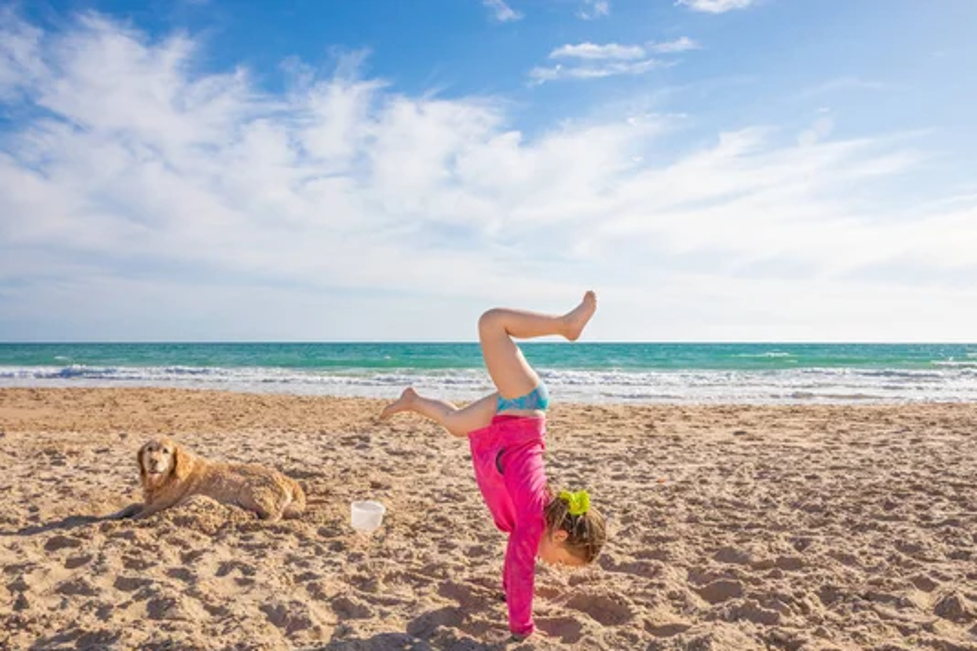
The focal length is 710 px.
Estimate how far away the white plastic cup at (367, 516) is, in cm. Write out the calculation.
Edges: (349, 512), (385, 512)
Actual size ≈ 26.7 cm
Size in the image = 385 - 349 = 36 px
Distance = focal length × actual size / size in the image = 710 × 26.7 / 36 = 526.6 cm
